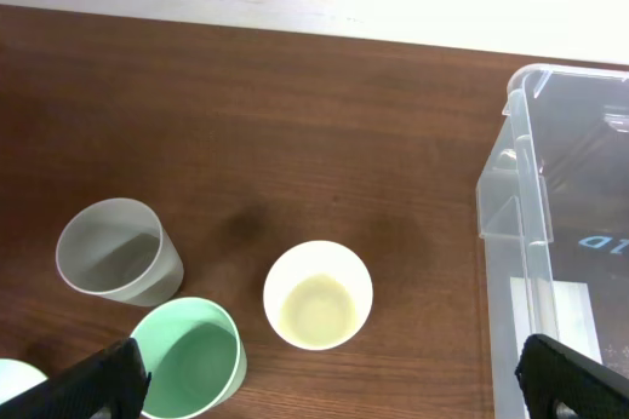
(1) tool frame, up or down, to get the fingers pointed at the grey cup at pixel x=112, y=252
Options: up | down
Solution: down
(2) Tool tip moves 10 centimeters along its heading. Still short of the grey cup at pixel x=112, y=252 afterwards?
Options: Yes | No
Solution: Yes
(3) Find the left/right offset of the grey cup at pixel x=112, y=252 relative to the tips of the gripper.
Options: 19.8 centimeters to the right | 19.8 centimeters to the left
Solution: 19.8 centimeters to the left
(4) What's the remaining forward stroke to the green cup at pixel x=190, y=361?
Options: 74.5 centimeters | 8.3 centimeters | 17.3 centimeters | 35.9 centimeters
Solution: 17.3 centimeters
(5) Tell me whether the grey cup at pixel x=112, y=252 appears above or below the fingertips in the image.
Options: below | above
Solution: above
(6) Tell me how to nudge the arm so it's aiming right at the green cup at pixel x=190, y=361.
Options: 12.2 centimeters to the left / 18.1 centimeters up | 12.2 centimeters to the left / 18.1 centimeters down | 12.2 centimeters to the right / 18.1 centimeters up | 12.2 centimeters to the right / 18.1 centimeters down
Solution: 12.2 centimeters to the left / 18.1 centimeters down
